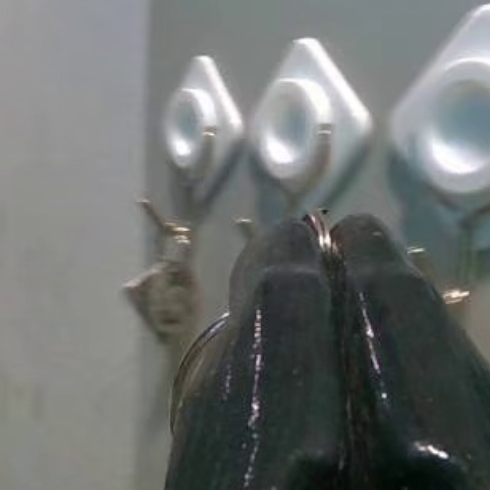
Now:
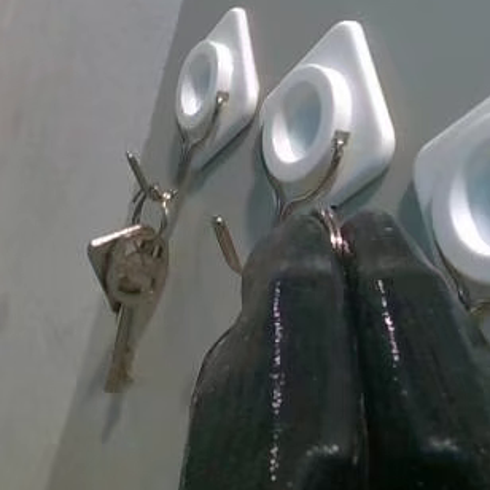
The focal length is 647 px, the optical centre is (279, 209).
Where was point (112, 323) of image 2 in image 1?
[159, 357]
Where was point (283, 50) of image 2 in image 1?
[252, 78]
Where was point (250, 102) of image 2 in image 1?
[236, 128]
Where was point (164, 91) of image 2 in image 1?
[150, 146]
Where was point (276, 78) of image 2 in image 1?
[252, 102]
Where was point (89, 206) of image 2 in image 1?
[103, 269]
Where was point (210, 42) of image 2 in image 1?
[186, 90]
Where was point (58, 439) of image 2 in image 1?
[131, 487]
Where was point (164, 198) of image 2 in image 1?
[181, 231]
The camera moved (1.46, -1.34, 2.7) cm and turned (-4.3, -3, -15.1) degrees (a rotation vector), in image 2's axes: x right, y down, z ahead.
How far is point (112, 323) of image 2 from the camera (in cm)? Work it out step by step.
In image 1: (159, 357)
Lens distortion: small
Corrected for the turn = (159, 357) rotated by (4.3, 3, 15.1) degrees = (167, 275)
Parallax in x = 167 - 112 = 55 px
Pixels from centre = 167 - 279 = -112 px
Depth = (focal length · move right - pixels from centre · move ahead) / parallax = (647 · 1.46 - (-112) · 2.7) / 55 = (944.62 - (-302.4)) / 55 = 1247.02 / 55 = 22.7 cm
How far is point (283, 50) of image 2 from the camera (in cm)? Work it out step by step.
In image 1: (252, 78)
Lens distortion: small
Corrected for the turn = (252, 78) rotated by (4.3, 3, 15.1) degrees = (327, 29)
Parallax in x = 327 - 283 = 44 px
Pixels from centre = 327 - 279 = 48 px
Depth = (focal length · move right - pixels from centre · move ahead) / parallax = (647 · 1.46 - 48 · 2.7) / 44 = (944.62 - 129.6) / 44 = 815.02 / 44 = 18.5 cm
